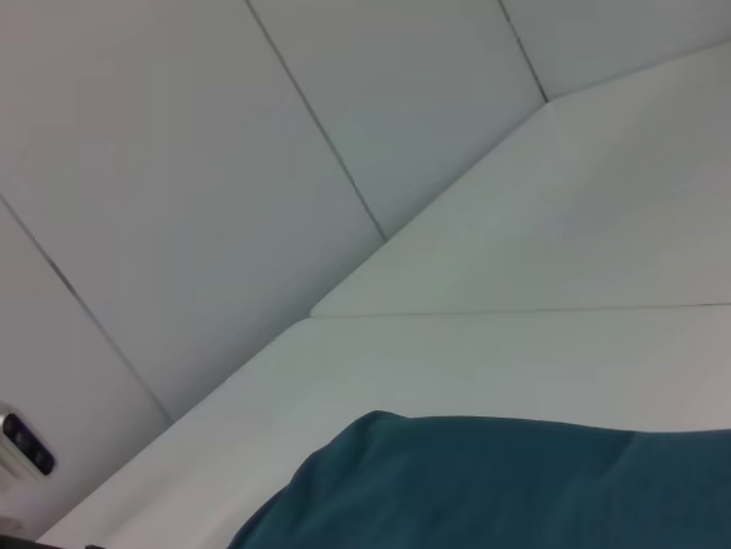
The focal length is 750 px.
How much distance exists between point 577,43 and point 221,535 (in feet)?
3.01

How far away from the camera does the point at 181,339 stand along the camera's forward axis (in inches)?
40.20

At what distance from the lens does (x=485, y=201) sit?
1.03m

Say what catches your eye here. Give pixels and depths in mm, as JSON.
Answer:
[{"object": "shirt", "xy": [517, 500], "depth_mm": 440}, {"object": "paneled wall", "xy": [206, 169], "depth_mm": 1029}]

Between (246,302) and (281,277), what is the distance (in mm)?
65

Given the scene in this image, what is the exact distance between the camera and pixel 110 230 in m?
0.96

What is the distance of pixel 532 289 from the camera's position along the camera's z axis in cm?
71.4

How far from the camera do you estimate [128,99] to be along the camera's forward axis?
96.7cm

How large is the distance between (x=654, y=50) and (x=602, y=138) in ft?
0.78

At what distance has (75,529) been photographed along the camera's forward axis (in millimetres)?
863

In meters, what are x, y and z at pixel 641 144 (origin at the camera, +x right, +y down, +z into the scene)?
(0.317, -0.149, 0.882)

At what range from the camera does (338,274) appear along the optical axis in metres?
1.15

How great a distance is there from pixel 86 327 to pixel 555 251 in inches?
22.78

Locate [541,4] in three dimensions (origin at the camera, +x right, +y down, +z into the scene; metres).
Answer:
(0.273, -0.419, 1.192)

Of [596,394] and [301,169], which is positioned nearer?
[596,394]

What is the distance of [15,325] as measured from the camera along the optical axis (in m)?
0.91

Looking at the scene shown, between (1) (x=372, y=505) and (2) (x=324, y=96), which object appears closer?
(1) (x=372, y=505)

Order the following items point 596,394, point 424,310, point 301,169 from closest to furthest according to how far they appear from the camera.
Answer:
point 596,394
point 424,310
point 301,169
